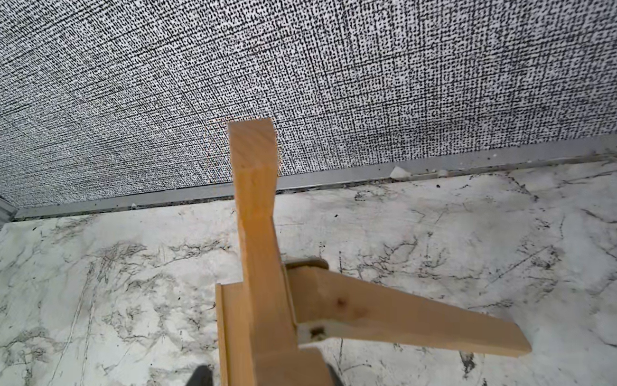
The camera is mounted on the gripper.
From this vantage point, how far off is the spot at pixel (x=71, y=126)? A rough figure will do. Approximately 15 inches
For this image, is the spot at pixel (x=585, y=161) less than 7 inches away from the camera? No
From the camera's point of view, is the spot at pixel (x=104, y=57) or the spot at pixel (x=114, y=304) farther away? The spot at pixel (x=114, y=304)
